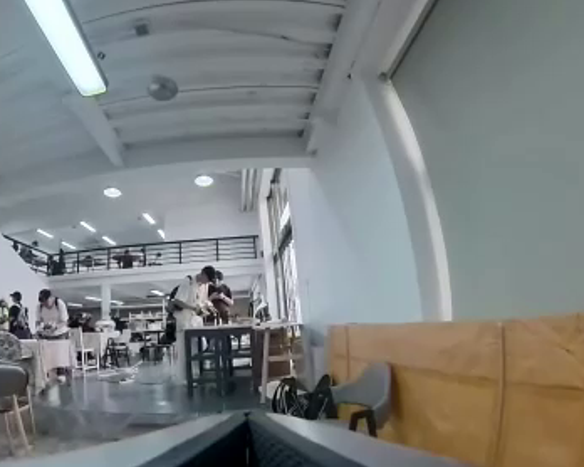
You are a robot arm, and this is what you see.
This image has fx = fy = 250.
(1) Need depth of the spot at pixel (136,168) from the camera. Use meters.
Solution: It's about 2.219 meters away.
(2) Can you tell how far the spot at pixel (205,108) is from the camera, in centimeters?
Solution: 206.9 centimeters, roughly.
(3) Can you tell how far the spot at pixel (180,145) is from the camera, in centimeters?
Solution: About 238.2 centimeters from the camera.
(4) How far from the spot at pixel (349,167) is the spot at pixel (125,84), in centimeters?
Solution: Estimated: 180.8 centimeters.
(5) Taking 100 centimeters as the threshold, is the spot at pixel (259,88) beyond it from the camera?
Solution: Yes
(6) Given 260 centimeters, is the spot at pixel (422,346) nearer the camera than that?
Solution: Yes
